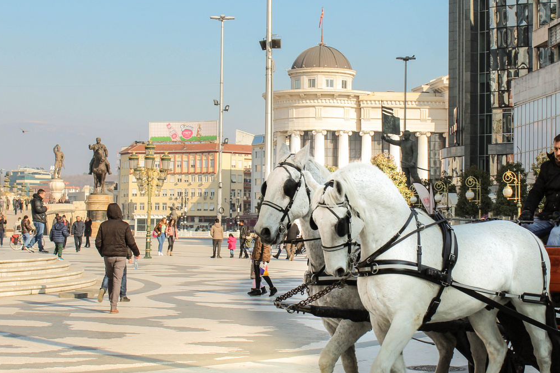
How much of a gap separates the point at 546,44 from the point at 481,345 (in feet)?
205

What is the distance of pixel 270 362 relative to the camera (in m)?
10.6

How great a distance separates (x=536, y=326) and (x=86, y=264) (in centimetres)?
2457

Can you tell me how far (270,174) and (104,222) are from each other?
8034 millimetres

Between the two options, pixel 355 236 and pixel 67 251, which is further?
pixel 67 251

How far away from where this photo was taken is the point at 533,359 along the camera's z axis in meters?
7.44

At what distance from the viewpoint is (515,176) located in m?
31.0

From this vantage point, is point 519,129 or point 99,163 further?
point 519,129

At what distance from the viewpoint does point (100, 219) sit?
158 ft

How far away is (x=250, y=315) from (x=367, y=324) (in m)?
9.08

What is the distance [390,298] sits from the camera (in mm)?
6189

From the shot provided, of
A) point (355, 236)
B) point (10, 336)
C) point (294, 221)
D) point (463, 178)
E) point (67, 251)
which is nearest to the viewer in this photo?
point (355, 236)

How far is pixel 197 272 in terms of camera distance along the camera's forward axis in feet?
92.2

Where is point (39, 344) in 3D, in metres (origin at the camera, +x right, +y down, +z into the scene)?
(-3.13, 2.06, 11.67)

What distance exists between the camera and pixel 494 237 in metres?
6.98

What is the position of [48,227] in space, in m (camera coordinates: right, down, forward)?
(-17.66, 3.13, 68.53)

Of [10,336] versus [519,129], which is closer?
[10,336]

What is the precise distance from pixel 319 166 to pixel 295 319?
8.28 metres

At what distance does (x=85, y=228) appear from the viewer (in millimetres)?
47287

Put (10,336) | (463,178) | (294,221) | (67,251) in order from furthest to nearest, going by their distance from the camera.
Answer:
(463,178), (67,251), (10,336), (294,221)

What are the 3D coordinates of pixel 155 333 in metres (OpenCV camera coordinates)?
(-1.83, 2.16, 13.12)

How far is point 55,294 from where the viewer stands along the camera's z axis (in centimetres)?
1882

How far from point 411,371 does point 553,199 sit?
2718 mm
